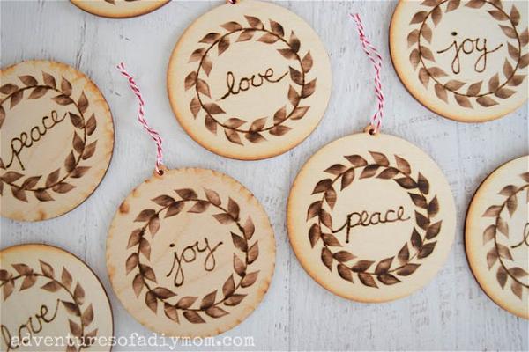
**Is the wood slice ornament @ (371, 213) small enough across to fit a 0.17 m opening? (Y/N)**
Y

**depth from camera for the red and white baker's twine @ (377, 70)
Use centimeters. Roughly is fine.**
Close to 35 cm.

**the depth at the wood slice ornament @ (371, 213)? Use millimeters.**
About 341 mm from the camera.

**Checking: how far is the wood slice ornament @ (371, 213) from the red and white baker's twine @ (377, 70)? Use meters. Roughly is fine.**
Around 0.08 m, point to point.

